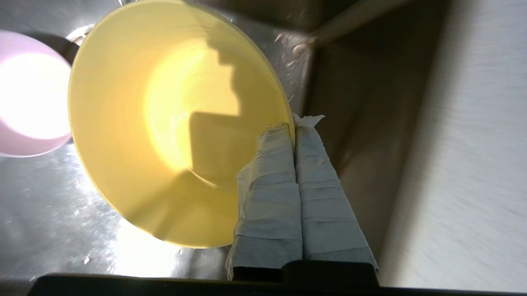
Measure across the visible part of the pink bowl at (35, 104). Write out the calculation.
Actual size ≈ 12.1 cm
Opposite edges: (35, 40), (35, 155)
Size in pixels = 155 - 40 = 115 px
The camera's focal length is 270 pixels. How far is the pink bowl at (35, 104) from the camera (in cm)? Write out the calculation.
Distance = focal length × actual size / size in pixels = 270 × 12.1 / 115 = 28.4 cm
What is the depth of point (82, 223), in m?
0.333
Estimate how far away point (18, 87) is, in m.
0.290
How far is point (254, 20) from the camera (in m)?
0.332
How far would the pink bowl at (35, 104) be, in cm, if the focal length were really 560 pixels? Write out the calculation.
Distance = focal length × actual size / size in pixels = 560 × 12.1 / 115 = 58.9 cm
